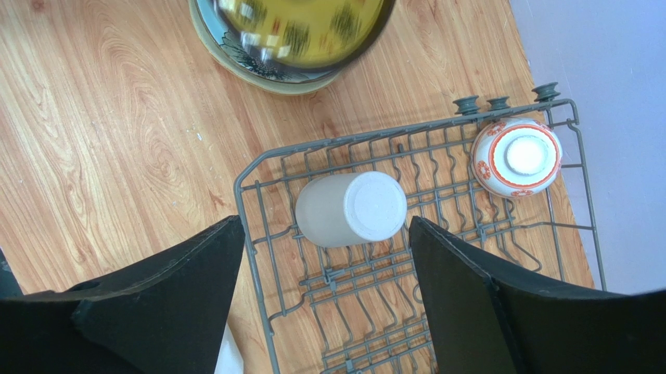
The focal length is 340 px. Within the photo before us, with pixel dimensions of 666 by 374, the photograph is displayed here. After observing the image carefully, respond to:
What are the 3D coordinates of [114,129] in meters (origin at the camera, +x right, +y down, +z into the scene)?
(-0.227, -0.060, 0.353)

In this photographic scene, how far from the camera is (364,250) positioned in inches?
16.82

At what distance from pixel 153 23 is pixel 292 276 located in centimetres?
32.6

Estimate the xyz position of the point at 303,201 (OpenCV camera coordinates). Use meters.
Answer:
(-0.029, 0.018, 0.374)

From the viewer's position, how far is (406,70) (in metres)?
0.453

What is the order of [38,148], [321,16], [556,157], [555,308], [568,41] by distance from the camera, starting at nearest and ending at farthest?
[555,308]
[321,16]
[38,148]
[556,157]
[568,41]

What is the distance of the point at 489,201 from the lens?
48.6 centimetres

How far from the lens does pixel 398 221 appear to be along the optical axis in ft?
0.959

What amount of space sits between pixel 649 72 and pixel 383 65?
1.003ft

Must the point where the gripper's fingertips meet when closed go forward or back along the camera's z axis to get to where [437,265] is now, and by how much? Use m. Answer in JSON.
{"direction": "back", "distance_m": 0.035}

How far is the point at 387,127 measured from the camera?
1.458 ft

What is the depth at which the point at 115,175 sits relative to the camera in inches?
13.87

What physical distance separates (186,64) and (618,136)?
55.0 centimetres

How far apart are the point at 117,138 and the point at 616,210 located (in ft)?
2.136

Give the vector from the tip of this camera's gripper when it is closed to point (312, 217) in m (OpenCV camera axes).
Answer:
(-0.016, 0.015, 0.195)

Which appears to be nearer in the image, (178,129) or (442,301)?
(442,301)

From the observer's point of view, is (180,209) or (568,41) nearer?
(180,209)

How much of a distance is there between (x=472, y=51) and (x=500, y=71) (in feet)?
0.186

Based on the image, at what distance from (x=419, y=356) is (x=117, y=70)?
506 mm

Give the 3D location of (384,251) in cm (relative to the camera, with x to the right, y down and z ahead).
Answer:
(7.3, 8.6, 44.0)

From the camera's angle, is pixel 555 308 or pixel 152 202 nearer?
pixel 555 308

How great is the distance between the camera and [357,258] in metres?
0.429

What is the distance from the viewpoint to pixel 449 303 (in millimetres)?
102

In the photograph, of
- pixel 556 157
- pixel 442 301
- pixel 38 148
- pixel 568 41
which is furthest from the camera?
pixel 568 41

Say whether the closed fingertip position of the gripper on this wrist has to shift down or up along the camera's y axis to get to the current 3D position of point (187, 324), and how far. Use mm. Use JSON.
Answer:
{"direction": "down", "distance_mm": 21}

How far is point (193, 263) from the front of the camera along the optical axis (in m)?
0.096

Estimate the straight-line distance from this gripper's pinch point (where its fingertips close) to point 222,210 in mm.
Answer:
264
